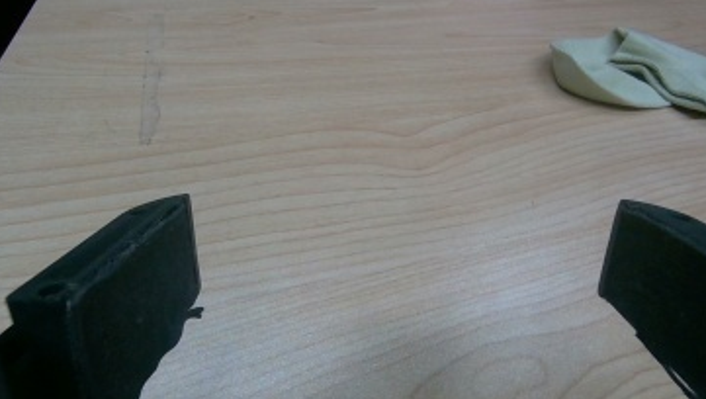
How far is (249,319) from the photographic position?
133 millimetres

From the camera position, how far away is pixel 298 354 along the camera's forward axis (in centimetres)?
12.5

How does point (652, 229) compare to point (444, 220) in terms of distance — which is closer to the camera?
point (652, 229)

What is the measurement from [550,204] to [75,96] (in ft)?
0.773

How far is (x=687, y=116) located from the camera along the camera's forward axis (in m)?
0.237

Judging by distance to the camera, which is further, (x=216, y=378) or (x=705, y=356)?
(x=216, y=378)

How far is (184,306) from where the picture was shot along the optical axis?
83 millimetres

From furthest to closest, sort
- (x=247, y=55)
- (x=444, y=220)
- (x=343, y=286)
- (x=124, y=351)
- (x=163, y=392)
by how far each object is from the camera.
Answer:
(x=247, y=55) > (x=444, y=220) > (x=343, y=286) > (x=163, y=392) > (x=124, y=351)

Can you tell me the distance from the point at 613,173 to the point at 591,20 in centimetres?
20.6

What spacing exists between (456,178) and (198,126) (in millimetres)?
124

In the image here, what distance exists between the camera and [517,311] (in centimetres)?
14.0

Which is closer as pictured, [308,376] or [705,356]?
[705,356]

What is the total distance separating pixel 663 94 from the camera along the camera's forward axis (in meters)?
0.246

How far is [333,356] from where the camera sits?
0.412 ft

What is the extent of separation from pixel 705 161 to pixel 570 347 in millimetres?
147

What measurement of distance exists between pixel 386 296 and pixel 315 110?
4.55 inches

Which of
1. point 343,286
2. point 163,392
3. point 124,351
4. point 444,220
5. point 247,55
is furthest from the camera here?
point 247,55

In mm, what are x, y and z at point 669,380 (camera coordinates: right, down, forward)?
(95, 55, 125)

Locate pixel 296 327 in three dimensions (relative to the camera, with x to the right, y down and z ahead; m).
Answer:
(-0.018, 0.040, 0.132)

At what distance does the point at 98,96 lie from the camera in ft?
0.719

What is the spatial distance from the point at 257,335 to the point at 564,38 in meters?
0.303

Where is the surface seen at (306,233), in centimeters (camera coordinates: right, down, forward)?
(-1.8, 1.3, 16.0)

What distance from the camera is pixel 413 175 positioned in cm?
18.7
